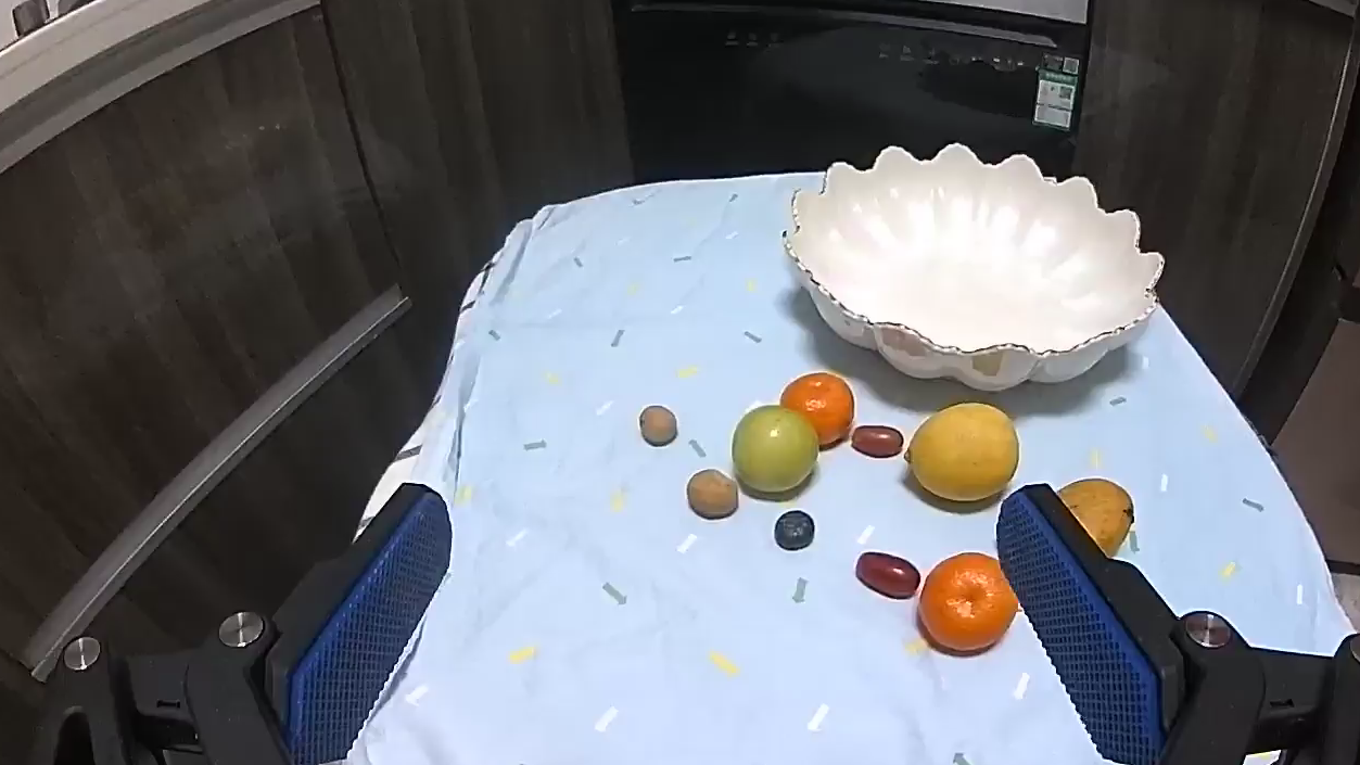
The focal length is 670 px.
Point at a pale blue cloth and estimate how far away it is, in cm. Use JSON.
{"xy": [637, 715], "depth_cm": 26.0}
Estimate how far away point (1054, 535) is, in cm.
8.7
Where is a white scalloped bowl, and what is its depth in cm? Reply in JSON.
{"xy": [981, 273], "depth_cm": 52.1}
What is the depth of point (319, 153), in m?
0.53
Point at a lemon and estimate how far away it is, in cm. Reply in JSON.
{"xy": [963, 450], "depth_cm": 32.9}
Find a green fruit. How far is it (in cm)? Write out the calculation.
Position in the image: (776, 445)
Edge pixels: (775, 406), (775, 493)
Size in the image = 493 - 406 = 87 px
Real size ~ 4.8 cm
Distance from the camera = focal length * real size / size in the image = 670 * 4.8 / 87 = 37.0 cm
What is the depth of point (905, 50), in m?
0.70
